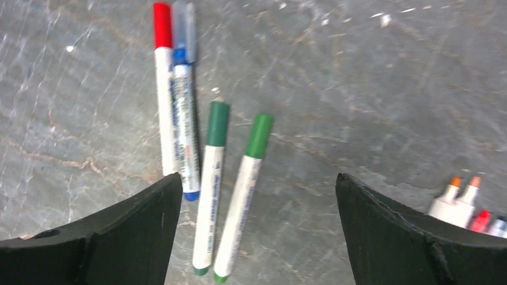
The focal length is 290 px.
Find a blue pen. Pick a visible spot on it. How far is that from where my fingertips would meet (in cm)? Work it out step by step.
Where the fingertips would meet: at (259, 179), depth: about 15.0 cm
Blue pen: at (183, 10), depth: about 19.4 cm
Forward = object depth - fingertip depth = 19.4 - 15.0 = 4.4 cm
Right of the fingertips: about -5.1 cm
Down from the fingertips: about -10.8 cm
Distance = sqrt(forward^2 + right^2 + down^2) = sqrt(4.4^2 + (-5.1)^2 + (-10.8)^2) = 12.7 cm
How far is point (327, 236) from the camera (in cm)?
21.3
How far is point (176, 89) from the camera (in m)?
0.195
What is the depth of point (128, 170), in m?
0.209
